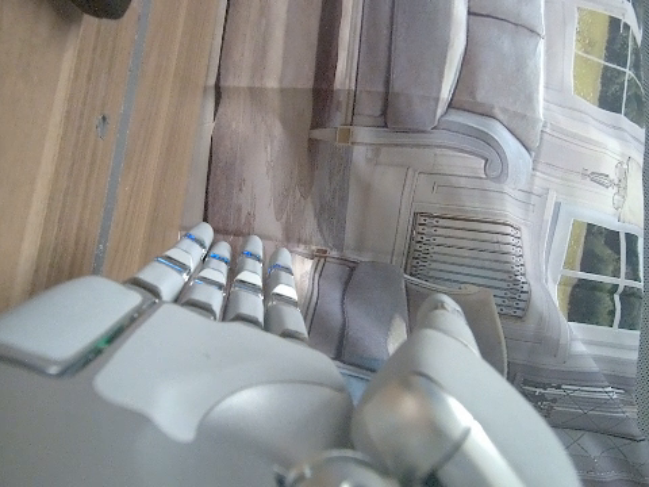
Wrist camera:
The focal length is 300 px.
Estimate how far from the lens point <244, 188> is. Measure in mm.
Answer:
507 millimeters
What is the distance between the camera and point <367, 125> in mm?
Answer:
492 millimeters
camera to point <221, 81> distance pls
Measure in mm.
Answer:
513 millimeters
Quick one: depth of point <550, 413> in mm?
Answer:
529 millimeters
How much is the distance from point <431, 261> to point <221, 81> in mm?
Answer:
453 millimeters
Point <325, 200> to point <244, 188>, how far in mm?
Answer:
140 millimeters
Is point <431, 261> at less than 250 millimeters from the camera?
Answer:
no
